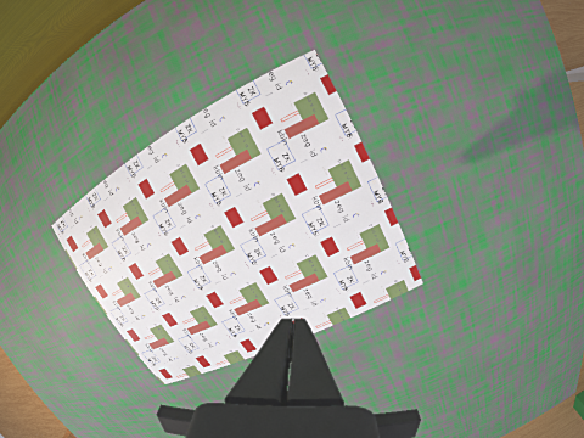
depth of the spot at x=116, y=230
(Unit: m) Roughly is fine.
0.26 m
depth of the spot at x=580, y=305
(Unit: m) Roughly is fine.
0.25 m
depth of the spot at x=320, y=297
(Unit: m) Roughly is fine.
0.26 m
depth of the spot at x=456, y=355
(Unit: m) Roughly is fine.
0.28 m
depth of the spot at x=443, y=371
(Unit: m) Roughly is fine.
0.28 m
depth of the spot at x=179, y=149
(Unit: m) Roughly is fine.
0.23 m
